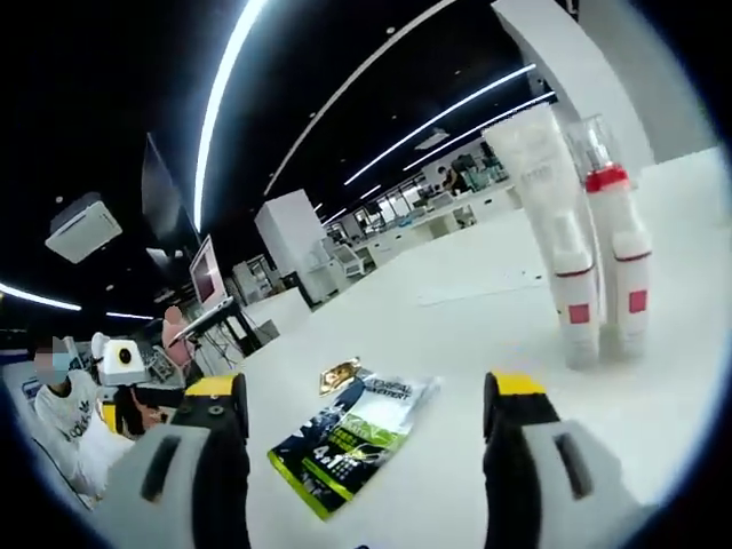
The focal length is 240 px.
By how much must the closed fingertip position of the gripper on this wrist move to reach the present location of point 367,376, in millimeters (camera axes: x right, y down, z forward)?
(-8, 71, 146)

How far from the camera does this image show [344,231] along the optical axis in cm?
517.2

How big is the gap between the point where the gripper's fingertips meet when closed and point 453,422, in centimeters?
8.4

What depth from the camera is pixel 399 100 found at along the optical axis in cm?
303.4

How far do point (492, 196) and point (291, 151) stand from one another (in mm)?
2978

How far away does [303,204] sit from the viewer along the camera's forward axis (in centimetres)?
475.5

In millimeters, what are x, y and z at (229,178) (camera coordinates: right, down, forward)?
(-2089, -1445, 3085)

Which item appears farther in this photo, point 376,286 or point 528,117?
point 376,286

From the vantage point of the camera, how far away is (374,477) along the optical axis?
128 millimetres

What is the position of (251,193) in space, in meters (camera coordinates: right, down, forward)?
(-2.103, -1.458, 3.927)

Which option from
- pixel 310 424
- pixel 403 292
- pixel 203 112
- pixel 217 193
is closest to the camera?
pixel 310 424

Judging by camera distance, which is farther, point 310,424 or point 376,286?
point 376,286

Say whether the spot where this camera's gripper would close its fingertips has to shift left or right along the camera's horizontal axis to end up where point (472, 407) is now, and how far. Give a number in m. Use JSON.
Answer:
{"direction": "right", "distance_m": 0.072}

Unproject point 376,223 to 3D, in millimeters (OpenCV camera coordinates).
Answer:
(244, -1012, 4886)

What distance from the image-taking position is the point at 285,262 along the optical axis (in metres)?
4.659

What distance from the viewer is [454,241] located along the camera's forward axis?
740mm

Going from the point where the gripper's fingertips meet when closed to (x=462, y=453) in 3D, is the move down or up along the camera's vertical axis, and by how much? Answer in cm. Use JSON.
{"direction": "down", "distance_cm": 6.5}

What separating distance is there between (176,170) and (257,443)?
314.0 centimetres

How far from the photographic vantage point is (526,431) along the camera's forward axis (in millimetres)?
50

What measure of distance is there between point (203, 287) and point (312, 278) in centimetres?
367.7

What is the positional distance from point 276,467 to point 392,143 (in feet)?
16.865

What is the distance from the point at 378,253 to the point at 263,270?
322.3 centimetres

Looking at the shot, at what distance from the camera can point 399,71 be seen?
2.305 meters

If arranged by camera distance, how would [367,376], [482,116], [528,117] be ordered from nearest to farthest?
[528,117] < [367,376] < [482,116]

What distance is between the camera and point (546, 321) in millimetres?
187

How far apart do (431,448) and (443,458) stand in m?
0.014

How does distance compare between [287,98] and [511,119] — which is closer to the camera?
[511,119]
